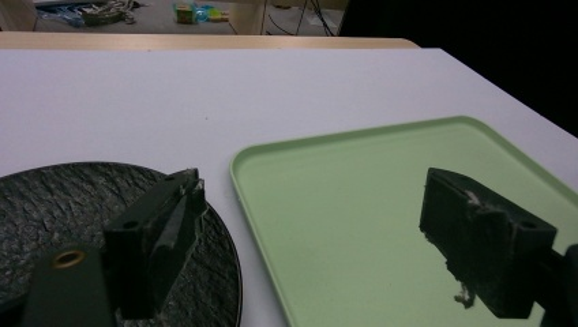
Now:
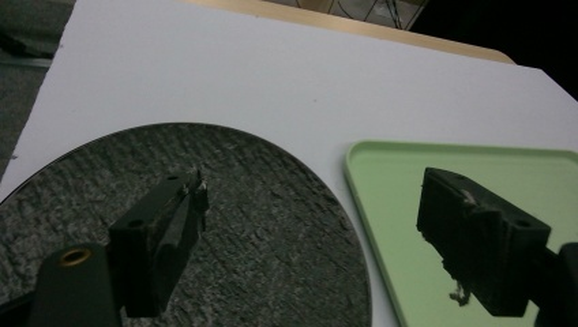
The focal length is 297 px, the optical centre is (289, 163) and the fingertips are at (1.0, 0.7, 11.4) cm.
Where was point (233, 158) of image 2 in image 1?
[106, 190]
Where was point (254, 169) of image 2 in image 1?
[128, 196]
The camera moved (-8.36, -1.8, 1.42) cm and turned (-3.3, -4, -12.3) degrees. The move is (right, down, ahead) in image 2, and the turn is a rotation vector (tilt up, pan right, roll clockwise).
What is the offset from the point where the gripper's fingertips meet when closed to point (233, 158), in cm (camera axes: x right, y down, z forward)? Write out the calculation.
In image 1: (106, 190)
Lens distortion: small
Without the rotation = (106, 190) rotated by (3.3, 4, 12.3) degrees = (134, 136)
Disparity in x = 134 - 233 = -99 px
Pixels from centre = 134 - 289 = -155 px
Depth = (focal length * move right - pixels from centre * move ahead) / disparity = (297 * (-8.36) - (-155) * 1.42) / (-99) = (-2482.92 - (-220.1)) / (-99) = -2262.82 / (-99) = 22.9 cm
Right of the camera = (x - centre x) * depth / focal length = (233 - 289) * 22.9 / 297 = -4.3 cm
Down from the camera = (y - centre y) * depth / focal length = (158 - 163) * 22.9 / 297 = -0.4 cm
Offset = (right, down, depth) - fingertips = (-4.3, -0.4, 22.9) - (1.0, 0.7, 11.4) = (-5.3, -1.1, 11.5) cm
Between the fingers? no
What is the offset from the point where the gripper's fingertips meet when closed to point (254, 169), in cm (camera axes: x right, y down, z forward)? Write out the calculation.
In image 1: (128, 196)
Lens distortion: small
Without the rotation = (128, 196) rotated by (3.3, 4, 12.3) degrees = (153, 146)
Disparity in x = 153 - 254 = -101 px
Pixels from centre = 153 - 289 = -136 px
Depth = (focal length * move right - pixels from centre * move ahead) / disparity = (297 * (-8.36) - (-136) * 1.42) / (-101) = (-2482.92 - (-193.12)) / (-101) = -2289.8 / (-101) = 22.7 cm
Right of the camera = (x - centre x) * depth / focal length = (254 - 289) * 22.7 / 297 = -2.7 cm
Down from the camera = (y - centre y) * depth / focal length = (169 - 163) * 22.7 / 297 = 0.5 cm
Offset = (right, down, depth) - fingertips = (-2.7, 0.5, 22.7) - (1.0, 0.7, 11.4) = (-3.7, -0.2, 11.3) cm
Between the fingers? no
